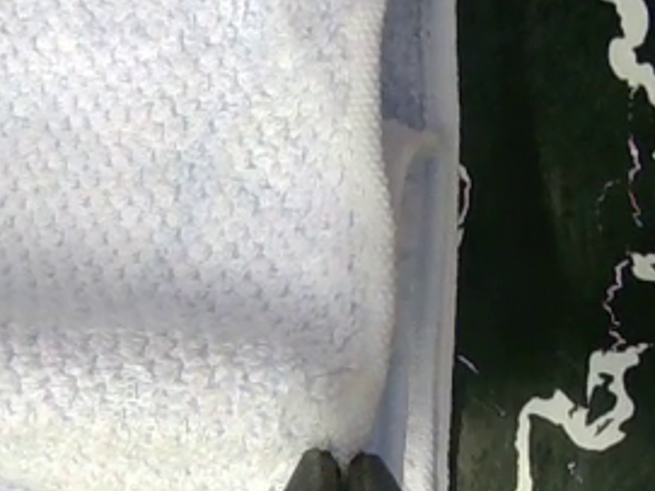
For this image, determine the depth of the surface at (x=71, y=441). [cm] 17.1 centimetres
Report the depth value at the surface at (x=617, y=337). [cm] 17.7 centimetres
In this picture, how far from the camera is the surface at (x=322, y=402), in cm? 16.0 centimetres
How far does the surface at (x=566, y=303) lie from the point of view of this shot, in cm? 18.0 centimetres
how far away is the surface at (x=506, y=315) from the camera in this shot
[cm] 18.5 centimetres
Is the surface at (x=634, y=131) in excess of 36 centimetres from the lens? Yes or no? no
